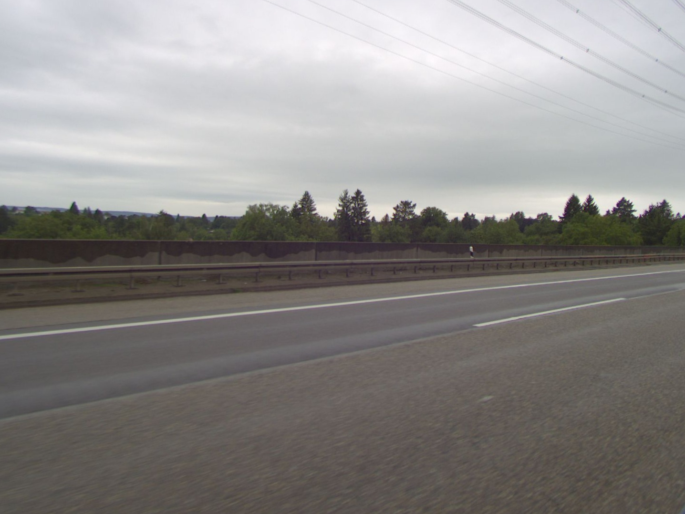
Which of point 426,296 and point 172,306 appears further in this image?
point 426,296

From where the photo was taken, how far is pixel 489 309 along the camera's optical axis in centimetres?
1023

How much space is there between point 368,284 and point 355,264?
189 cm

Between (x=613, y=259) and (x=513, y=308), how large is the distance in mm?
31696

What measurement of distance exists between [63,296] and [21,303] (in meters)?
0.92

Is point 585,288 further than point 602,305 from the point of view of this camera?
Yes

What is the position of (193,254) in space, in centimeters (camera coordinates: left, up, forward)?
(479, 10, 1524)

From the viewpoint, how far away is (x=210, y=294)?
1290 cm

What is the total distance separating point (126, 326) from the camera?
806cm

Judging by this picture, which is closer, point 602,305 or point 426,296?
point 602,305

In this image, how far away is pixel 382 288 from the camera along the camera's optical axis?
578 inches

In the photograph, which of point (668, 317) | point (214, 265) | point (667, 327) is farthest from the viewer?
point (214, 265)

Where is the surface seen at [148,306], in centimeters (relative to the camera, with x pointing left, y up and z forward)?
(433, -105, 1061)

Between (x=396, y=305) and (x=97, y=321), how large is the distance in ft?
20.3

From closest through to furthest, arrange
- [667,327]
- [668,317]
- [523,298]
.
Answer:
1. [667,327]
2. [668,317]
3. [523,298]

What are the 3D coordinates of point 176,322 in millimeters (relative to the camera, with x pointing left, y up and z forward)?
(2965, -1119, 8496)

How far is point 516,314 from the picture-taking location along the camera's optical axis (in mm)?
9590

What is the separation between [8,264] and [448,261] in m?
16.6

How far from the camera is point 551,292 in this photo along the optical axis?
14.1 meters

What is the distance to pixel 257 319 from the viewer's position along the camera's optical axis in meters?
8.93

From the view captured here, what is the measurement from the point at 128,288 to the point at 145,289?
42 centimetres

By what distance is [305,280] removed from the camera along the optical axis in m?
16.2

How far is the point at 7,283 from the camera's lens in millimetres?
12134
